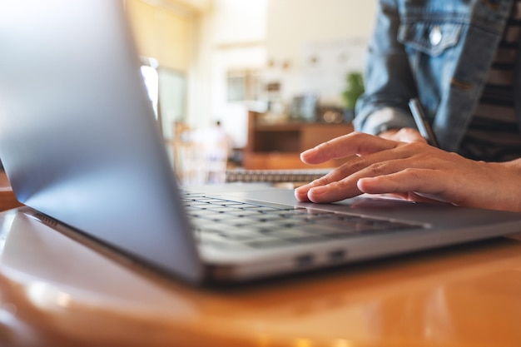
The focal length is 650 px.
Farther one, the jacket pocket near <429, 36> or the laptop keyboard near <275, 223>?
jacket pocket
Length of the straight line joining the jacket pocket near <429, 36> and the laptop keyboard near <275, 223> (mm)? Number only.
601
